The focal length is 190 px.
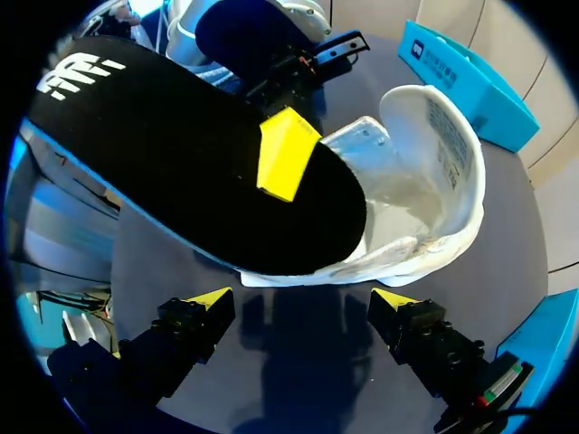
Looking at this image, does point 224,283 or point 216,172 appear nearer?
point 216,172

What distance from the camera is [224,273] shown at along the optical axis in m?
0.192

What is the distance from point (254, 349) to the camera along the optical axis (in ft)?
0.544

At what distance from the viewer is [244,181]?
0.076 m

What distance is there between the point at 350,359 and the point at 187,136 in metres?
0.224

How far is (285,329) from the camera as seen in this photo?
172 mm

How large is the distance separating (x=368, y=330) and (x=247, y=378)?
0.145 m

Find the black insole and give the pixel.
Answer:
[173,158]

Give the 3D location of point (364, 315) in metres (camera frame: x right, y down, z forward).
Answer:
(0.064, 0.096, 0.173)

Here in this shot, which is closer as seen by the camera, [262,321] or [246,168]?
[246,168]

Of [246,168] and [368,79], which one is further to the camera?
[368,79]

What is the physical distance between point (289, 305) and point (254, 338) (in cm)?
5.4

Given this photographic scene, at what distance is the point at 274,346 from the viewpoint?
16.7 cm

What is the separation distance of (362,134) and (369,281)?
0.470 feet

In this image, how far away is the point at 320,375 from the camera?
0.505ft

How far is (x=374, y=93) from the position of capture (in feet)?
0.910

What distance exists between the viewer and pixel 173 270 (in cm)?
19.4

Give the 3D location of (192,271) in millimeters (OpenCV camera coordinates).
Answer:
(-130, 58, 193)
